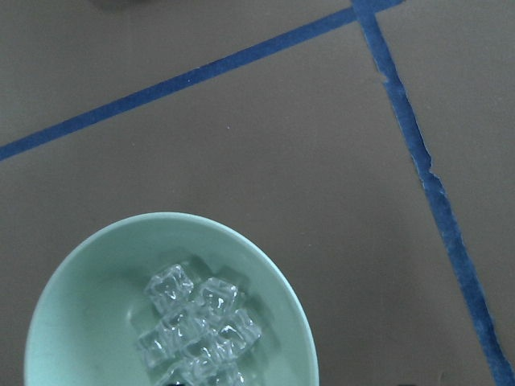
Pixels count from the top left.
To slide the pale mint-green bowl at (x=83, y=333) to the horizontal centre of the photo, which way should it move, right or left?
A) left
B) right
B

On a centred gripper, which side is a bumper pad against the pale mint-green bowl at (x=83, y=333) least needed, left or right?
A) right
B) left
A

If the picture stays fixed, which way must the frame move to put the ice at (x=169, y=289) in the centre, right or left?
A) left
B) right
A

